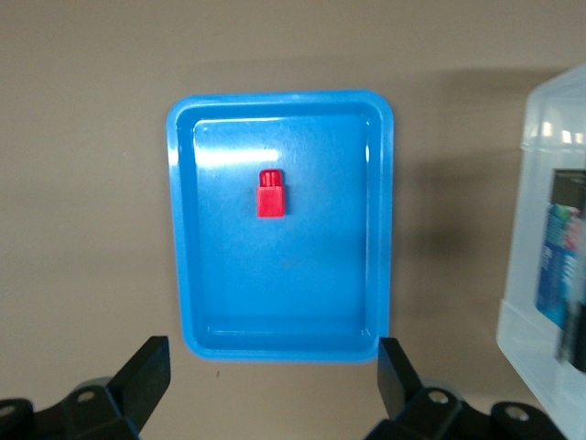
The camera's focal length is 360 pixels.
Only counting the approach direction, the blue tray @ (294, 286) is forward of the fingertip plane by 30.5cm.
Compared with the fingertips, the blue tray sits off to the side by 0.8cm right.
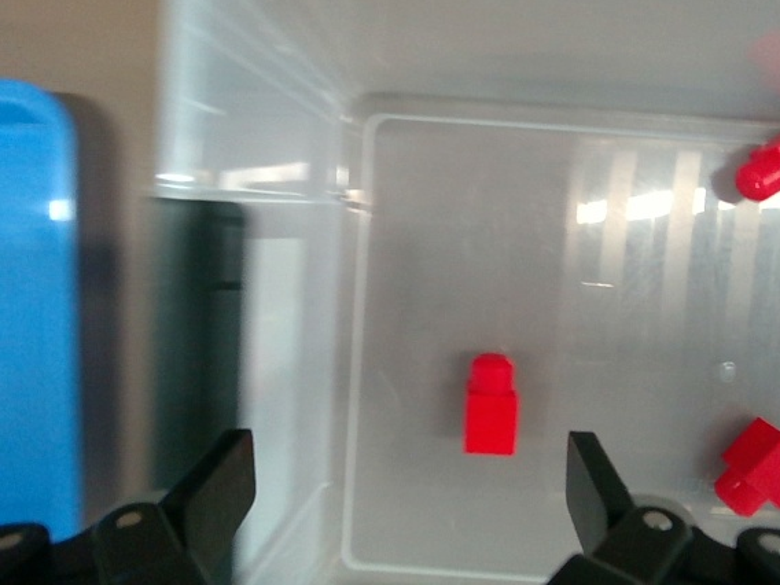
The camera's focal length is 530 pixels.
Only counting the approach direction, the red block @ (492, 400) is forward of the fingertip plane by 15.0cm.
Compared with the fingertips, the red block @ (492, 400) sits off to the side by 3.9cm right.
